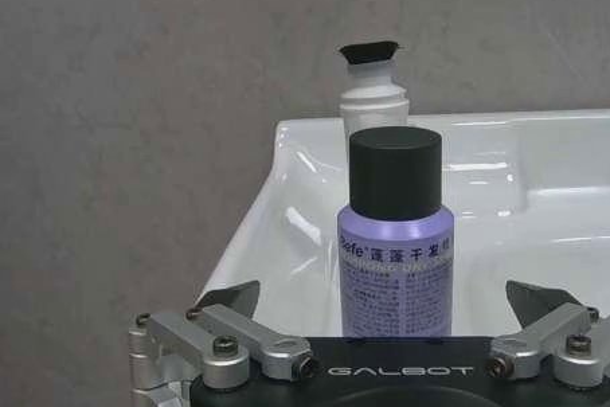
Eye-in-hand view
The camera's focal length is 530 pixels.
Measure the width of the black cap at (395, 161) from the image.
Looks like 3.2cm.

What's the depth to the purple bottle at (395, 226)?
Depth: 18.1cm.

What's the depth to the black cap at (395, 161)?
Approximately 17.8cm.

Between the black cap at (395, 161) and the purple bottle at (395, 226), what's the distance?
My estimate is 2.2cm.

